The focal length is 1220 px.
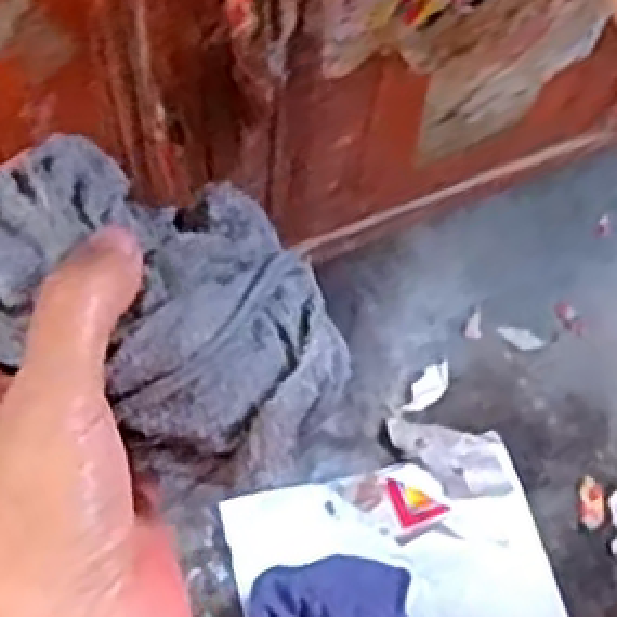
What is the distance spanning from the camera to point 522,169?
28.40 inches

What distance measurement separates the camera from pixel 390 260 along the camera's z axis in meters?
0.94

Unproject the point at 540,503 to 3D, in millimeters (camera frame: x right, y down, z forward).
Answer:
(167, 140, 882)

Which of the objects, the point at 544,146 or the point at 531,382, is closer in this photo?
the point at 544,146

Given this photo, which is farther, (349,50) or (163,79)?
(349,50)

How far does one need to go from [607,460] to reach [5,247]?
2.112 feet

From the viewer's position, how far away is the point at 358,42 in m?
0.50

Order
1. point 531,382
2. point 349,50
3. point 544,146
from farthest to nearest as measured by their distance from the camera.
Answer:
point 531,382
point 544,146
point 349,50

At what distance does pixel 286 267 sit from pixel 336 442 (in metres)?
0.54

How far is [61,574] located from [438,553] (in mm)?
584

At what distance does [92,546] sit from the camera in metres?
0.30

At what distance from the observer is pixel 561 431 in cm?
90.0

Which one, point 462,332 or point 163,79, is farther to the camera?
point 462,332

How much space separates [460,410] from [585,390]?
96 mm

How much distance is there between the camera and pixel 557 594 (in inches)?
33.59

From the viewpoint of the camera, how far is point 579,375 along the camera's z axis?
2.984 feet

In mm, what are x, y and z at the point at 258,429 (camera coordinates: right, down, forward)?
(-14, 33, 337)

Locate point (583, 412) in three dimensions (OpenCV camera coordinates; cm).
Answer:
(20.4, 7.7, 90.4)

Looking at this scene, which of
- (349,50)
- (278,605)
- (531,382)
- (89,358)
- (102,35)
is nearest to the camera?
(89,358)

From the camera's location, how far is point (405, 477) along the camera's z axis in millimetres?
866

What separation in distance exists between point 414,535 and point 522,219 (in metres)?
0.25

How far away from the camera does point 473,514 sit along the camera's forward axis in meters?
0.86

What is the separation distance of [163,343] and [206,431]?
0.094 feet
